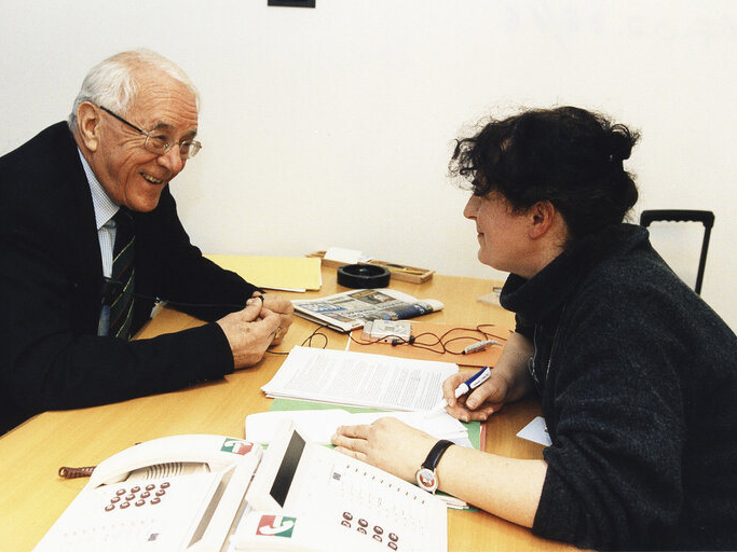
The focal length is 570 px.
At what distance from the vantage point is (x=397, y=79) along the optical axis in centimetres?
212

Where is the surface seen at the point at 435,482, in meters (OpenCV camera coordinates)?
(0.10, 0.31, 0.86)

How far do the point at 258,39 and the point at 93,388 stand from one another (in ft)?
4.97

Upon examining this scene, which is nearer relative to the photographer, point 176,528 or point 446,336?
point 176,528

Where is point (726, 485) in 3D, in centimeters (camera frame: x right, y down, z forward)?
(55, 32, 89)

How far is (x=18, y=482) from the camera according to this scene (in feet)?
2.83

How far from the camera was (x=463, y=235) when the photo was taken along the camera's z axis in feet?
7.28

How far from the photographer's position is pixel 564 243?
3.32ft

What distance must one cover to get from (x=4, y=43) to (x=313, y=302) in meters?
1.62

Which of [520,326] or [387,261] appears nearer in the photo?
[520,326]

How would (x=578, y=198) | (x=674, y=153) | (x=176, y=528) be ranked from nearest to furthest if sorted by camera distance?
(x=176, y=528), (x=578, y=198), (x=674, y=153)

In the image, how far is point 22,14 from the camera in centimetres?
213

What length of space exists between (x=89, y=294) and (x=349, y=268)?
37.1 inches

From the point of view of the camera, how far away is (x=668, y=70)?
1986 millimetres

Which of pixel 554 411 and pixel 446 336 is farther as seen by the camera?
pixel 446 336

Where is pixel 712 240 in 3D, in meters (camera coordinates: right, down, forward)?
(1.23, -0.12, 2.08)

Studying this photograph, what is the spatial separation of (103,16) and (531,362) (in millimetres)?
1983

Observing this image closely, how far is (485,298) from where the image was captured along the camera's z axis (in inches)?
75.2

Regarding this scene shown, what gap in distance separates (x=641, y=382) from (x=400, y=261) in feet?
5.02

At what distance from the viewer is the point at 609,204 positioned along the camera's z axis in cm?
96

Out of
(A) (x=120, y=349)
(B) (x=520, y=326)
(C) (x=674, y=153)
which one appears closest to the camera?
(A) (x=120, y=349)

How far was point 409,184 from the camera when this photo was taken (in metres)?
2.20

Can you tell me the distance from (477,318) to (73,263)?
3.61 ft
